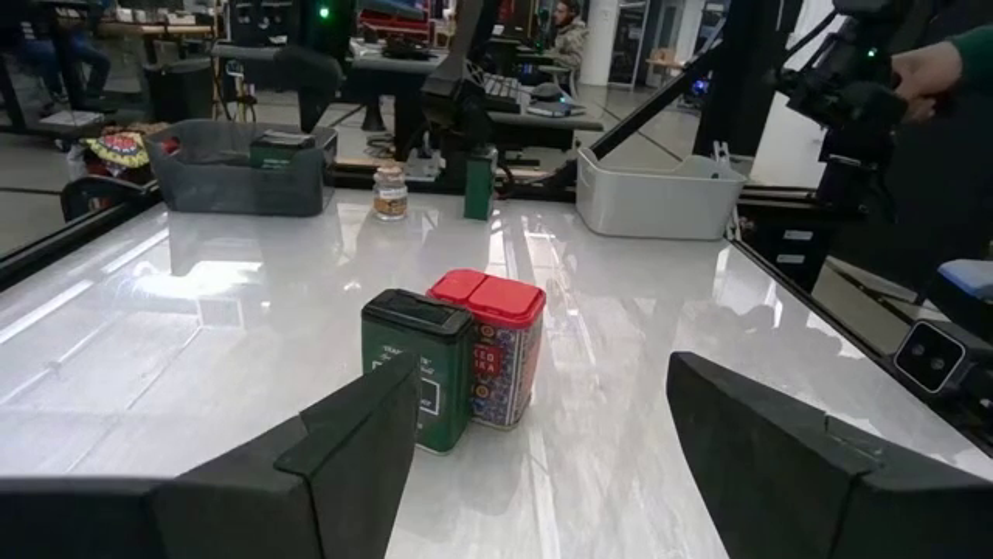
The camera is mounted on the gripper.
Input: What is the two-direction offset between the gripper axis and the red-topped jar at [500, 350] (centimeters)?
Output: left: 1.1 centimetres and down: 7.7 centimetres
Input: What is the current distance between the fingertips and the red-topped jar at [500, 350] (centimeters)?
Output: approximately 17.7 centimetres
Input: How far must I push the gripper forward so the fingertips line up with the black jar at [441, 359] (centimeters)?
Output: approximately 13.7 centimetres
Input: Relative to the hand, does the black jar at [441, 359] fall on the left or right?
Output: left
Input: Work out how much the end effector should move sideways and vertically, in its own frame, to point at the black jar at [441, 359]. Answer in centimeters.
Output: left: 4.1 centimetres and down: 7.1 centimetres
